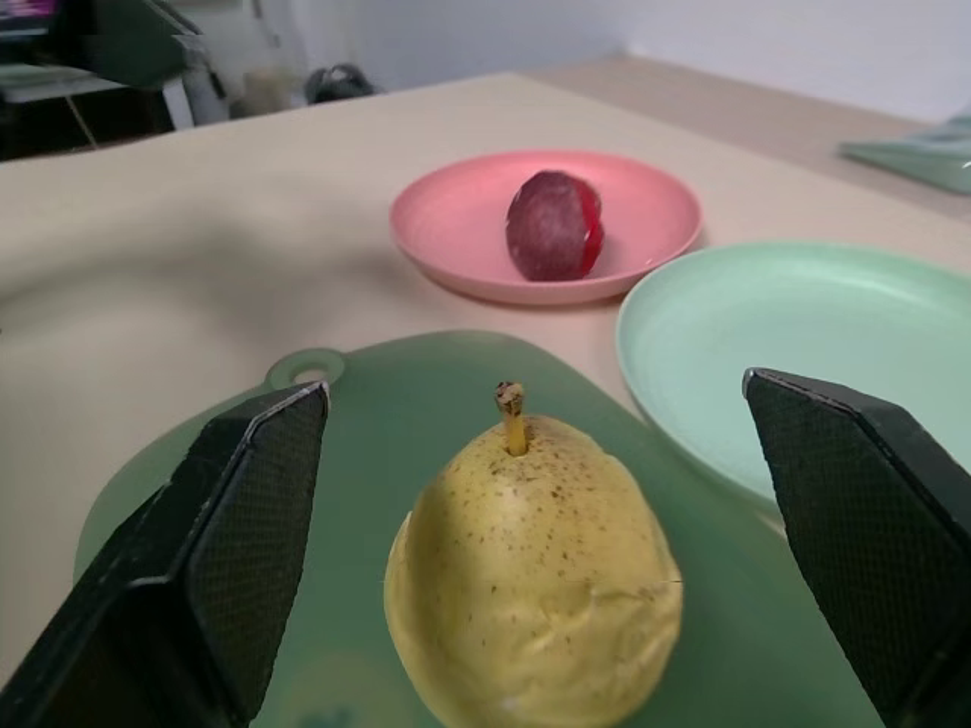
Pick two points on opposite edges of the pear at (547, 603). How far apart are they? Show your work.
True span: about 6.8 cm
Edges: (414, 505), (656, 683)
Span in pixels = sqrt((656 - 414)^2 + (683 - 505)^2) = 300 px
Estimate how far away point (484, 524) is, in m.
0.118
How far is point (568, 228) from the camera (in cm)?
32.8
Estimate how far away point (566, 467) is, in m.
0.122
